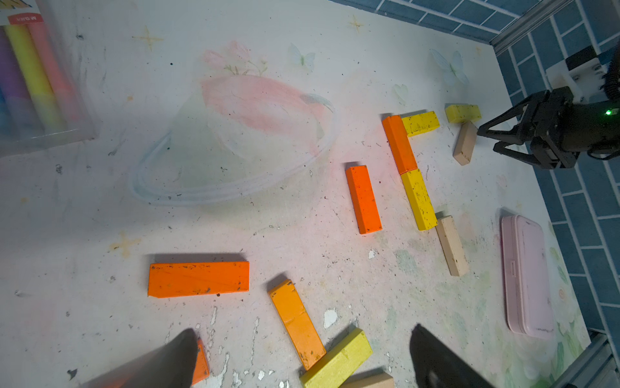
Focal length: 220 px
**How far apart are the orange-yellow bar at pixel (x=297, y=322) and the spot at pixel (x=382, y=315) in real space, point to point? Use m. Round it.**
0.13

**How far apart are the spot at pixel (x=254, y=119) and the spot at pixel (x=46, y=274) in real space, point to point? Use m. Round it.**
0.24

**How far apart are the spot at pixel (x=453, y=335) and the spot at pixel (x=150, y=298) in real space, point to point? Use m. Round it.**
0.41

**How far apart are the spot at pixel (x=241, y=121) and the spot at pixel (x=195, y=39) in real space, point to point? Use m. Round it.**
0.11

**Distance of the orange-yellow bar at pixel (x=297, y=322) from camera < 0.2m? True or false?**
false

